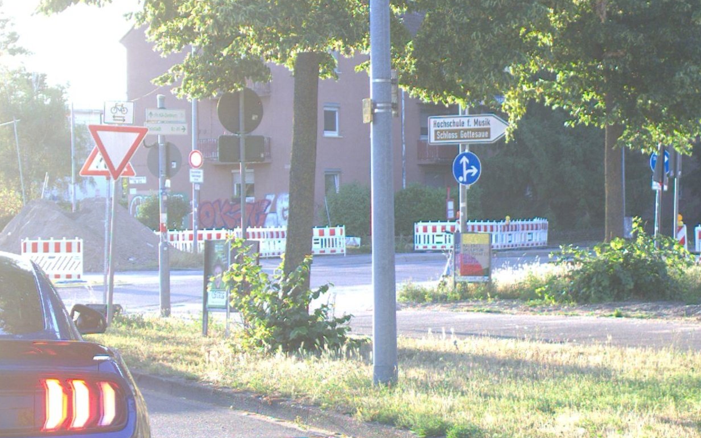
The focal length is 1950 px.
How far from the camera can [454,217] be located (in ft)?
233

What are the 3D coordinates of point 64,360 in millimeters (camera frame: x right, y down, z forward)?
(-998, 490, 6817)

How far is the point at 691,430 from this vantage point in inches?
474

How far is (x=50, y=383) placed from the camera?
6809 mm

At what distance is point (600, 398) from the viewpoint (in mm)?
14349

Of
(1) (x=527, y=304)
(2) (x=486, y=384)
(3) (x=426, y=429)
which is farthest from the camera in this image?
(1) (x=527, y=304)

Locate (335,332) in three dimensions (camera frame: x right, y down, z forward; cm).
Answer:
(-16, 121, 2086)

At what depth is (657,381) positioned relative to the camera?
617 inches

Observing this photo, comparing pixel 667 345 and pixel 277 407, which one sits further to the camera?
pixel 667 345

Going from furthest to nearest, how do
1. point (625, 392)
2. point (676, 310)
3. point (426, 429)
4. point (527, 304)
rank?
1. point (527, 304)
2. point (676, 310)
3. point (625, 392)
4. point (426, 429)

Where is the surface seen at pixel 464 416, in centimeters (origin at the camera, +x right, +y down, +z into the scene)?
(77, 133, 1318)

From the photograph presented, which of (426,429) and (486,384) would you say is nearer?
(426,429)

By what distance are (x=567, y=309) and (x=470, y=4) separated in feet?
35.3

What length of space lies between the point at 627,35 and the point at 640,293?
4062 mm

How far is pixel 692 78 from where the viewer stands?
2963 centimetres

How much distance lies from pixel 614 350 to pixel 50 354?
13.2 meters

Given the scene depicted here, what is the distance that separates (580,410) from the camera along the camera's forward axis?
13.2 m

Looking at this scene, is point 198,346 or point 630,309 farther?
point 630,309

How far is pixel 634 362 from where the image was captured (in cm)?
1760

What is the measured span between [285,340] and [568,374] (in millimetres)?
4761

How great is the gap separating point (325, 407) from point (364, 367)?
330 centimetres

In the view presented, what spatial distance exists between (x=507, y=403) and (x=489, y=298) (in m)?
18.7

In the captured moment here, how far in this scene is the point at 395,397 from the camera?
47.7 feet
